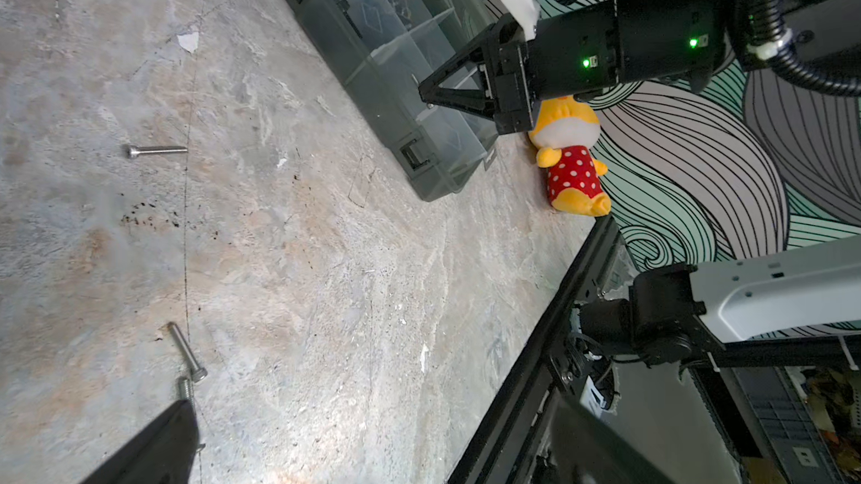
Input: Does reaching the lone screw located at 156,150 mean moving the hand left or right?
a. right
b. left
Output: b
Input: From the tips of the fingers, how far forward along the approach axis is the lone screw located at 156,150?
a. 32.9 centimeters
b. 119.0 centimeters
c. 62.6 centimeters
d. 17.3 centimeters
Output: d
